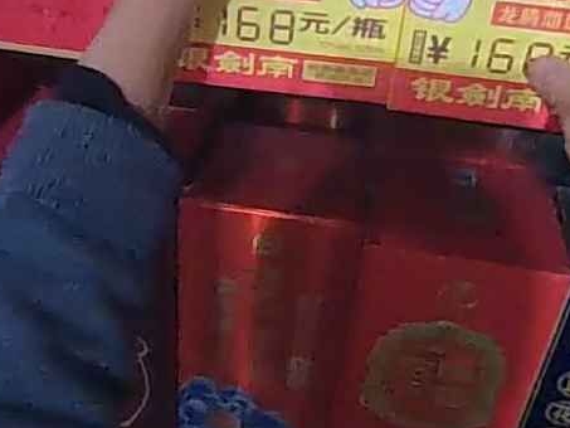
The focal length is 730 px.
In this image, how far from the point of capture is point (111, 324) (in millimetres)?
306

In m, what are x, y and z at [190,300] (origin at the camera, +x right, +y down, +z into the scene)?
(-0.074, 0.067, 0.564)

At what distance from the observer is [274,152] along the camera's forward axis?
54.8 cm

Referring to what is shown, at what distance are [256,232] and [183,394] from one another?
0.589 ft

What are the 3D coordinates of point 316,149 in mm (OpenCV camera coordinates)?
(24, -49, 558)

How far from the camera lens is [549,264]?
1.545 ft

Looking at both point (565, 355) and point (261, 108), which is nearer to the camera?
point (565, 355)

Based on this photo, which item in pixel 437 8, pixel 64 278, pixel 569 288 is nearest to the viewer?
pixel 64 278

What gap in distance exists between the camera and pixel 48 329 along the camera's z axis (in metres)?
0.286

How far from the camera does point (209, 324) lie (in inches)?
22.68

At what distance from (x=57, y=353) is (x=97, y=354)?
0.018 metres

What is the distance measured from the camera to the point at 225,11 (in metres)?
0.410

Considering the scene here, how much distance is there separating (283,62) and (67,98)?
0.150 m

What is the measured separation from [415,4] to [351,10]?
0.035 meters

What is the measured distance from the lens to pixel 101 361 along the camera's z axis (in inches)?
11.87

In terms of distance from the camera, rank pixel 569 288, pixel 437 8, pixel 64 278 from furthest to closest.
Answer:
1. pixel 569 288
2. pixel 437 8
3. pixel 64 278

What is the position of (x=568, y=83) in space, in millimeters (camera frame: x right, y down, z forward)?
(150, -69, 394)

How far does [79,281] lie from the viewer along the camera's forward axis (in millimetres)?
295

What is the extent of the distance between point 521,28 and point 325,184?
182 millimetres

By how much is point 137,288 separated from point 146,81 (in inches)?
3.62

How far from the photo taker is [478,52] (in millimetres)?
403

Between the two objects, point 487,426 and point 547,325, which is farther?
point 487,426

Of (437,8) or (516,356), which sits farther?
(516,356)
